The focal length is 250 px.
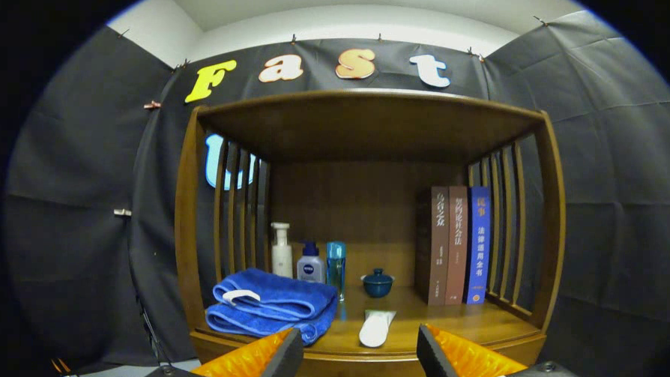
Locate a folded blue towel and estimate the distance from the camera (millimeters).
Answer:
(273, 304), 299 millimeters

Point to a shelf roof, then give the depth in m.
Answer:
(362, 119), 0.367 m

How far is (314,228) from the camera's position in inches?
24.11

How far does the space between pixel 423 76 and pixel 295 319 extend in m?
1.293

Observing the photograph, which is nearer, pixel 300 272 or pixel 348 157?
pixel 300 272

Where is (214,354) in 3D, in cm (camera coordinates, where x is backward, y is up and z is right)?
(-24.0, -25.7, -18.6)

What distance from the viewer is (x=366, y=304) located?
0.422 m

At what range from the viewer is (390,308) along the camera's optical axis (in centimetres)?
39.4

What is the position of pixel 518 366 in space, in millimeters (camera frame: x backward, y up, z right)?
(-51, -80, 75)

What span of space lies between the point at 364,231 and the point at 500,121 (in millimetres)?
425

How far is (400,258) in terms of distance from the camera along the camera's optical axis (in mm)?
572

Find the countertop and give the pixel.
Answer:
(445, 324)

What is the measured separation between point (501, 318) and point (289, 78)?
1335 mm

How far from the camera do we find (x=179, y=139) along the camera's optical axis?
1067mm

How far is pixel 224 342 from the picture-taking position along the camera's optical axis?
0.804ft

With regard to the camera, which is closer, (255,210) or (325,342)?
(325,342)

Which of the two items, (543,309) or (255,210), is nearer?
(543,309)

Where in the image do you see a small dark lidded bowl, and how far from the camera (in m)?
[377,282], 0.458 m

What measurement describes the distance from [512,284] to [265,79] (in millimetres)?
1369

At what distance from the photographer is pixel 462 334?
253mm

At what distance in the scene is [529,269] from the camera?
0.674 meters
